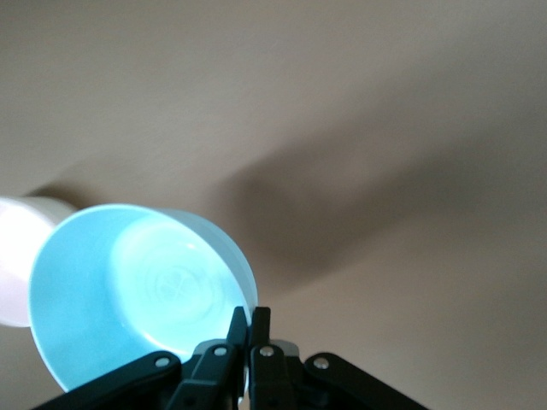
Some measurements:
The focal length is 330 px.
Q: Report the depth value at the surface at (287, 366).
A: around 11.5 cm
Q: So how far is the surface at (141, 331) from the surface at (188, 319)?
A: around 3.0 cm
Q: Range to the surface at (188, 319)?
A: around 20.1 cm
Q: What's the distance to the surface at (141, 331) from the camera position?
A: around 20.1 cm
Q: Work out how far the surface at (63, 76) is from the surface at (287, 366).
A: around 31.6 cm
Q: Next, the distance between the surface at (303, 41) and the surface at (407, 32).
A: around 8.1 cm
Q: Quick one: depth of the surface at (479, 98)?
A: around 26.3 cm
